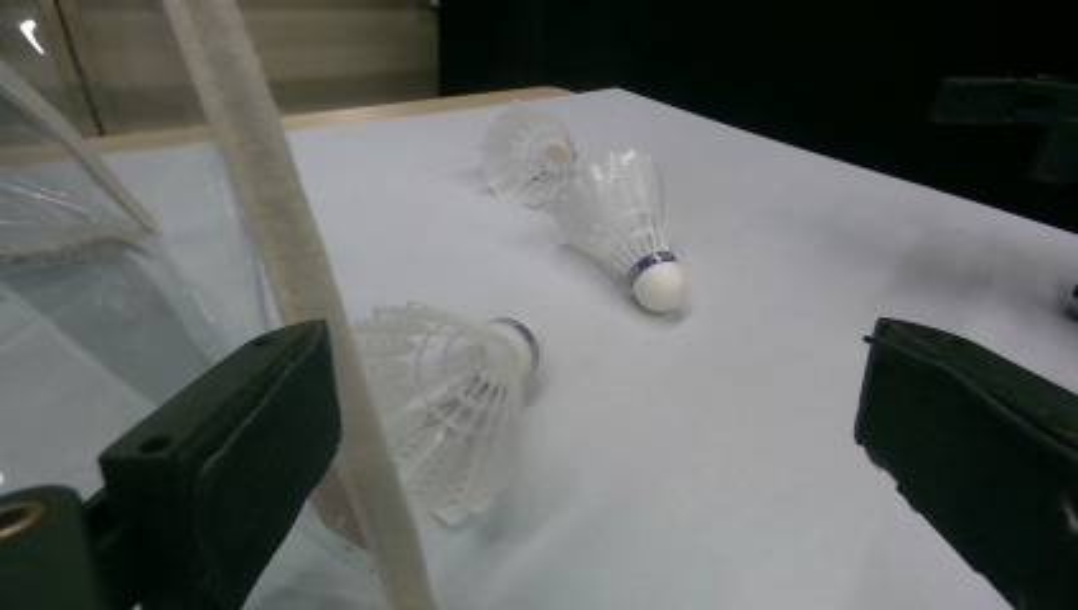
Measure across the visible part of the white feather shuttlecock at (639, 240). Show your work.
Real span ≈ 8.5 cm
Opposite edges: (588, 167), (683, 303)
Span in the image = √((683 − 588)² + (303 − 167)²) = 166 px
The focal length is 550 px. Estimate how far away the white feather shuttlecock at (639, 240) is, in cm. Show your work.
Depth = focal length × real span / span in the image = 550 × 8.5 / 166 = 28.2 cm
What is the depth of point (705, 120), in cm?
57.8
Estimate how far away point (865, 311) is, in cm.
29.4
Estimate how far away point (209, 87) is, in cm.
8.3
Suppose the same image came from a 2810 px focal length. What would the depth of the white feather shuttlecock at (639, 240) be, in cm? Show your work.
Depth = focal length × real span / span in the image = 2810 × 8.5 / 166 = 143.9 cm
